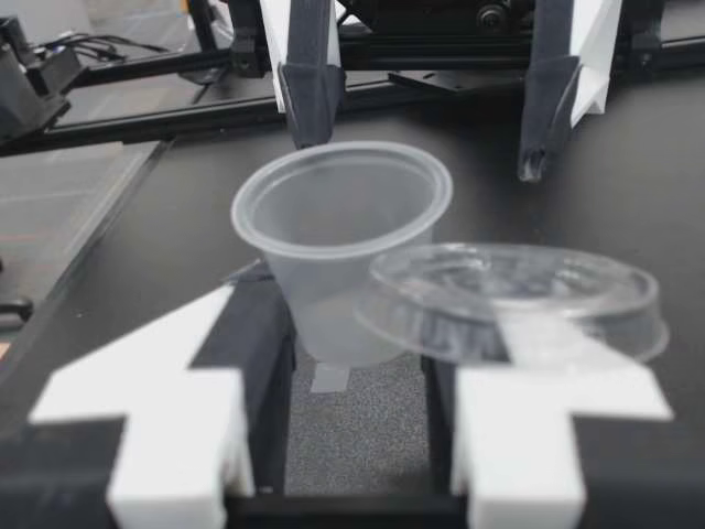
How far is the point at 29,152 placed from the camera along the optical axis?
723 millimetres

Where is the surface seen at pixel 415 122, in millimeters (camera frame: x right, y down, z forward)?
(56, -128, 595)

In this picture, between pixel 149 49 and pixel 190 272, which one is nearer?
pixel 190 272

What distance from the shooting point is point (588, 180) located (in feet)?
1.52

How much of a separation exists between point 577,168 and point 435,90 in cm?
16.3

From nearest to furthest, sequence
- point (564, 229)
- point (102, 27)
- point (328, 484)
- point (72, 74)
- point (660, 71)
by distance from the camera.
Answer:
point (328, 484) → point (564, 229) → point (660, 71) → point (72, 74) → point (102, 27)

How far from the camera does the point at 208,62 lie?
82.0 centimetres

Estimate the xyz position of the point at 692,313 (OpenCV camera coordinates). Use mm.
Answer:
(168, 19, 344)

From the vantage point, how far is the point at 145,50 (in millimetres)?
911

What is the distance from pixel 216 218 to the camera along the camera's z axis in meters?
0.52

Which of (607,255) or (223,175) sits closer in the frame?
(607,255)

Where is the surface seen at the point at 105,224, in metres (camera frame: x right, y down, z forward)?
(-0.193, -0.040, 0.554)

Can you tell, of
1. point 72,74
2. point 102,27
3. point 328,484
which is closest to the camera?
point 328,484

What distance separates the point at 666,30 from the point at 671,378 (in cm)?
41.8

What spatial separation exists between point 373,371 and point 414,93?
0.35 m

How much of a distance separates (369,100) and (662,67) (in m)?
0.24

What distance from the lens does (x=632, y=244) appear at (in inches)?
15.67

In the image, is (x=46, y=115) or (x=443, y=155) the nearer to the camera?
(x=443, y=155)

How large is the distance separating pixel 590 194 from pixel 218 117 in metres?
0.37

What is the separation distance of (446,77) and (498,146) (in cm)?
9.3

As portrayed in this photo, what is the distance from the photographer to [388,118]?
613 mm

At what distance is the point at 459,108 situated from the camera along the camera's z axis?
600mm

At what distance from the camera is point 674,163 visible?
46.0cm
